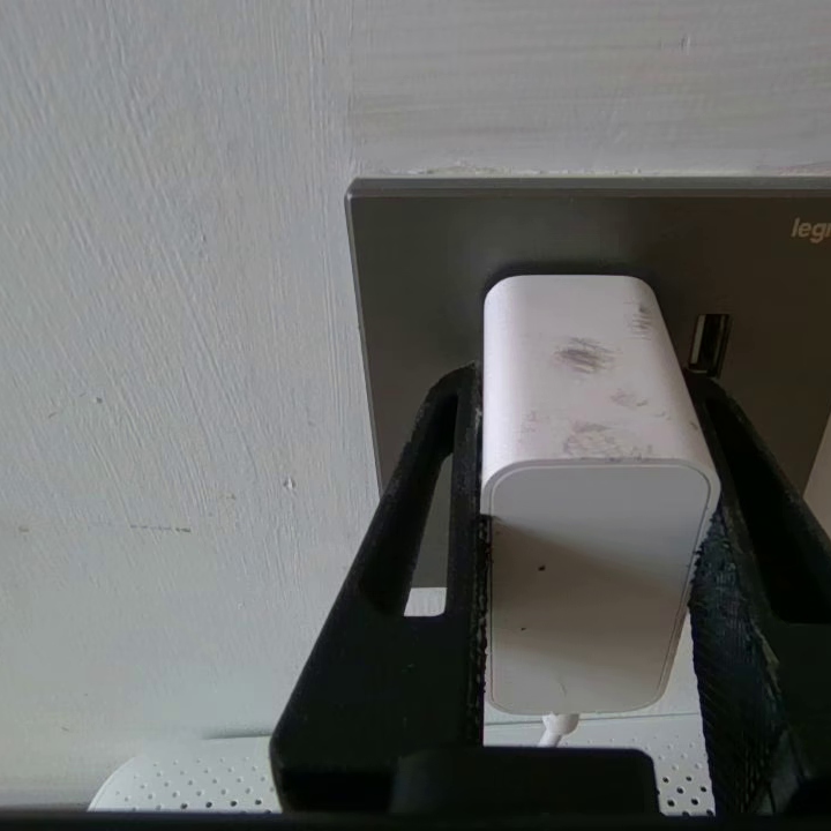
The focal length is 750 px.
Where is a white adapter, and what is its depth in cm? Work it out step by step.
Pixel: (592, 462)
Edge pixels: (481, 495), (718, 495)
Size in pixels = 718 − 481 = 237 px
True size ≈ 3.0 cm
Depth = focal length × true size ÷ size in pixels = 750 × 3.0 ÷ 237 = 9.5 cm
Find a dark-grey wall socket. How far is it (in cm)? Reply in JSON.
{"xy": [420, 264], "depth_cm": 12.1}
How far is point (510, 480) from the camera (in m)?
0.09
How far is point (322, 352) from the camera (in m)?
0.14
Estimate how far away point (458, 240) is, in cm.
11.9
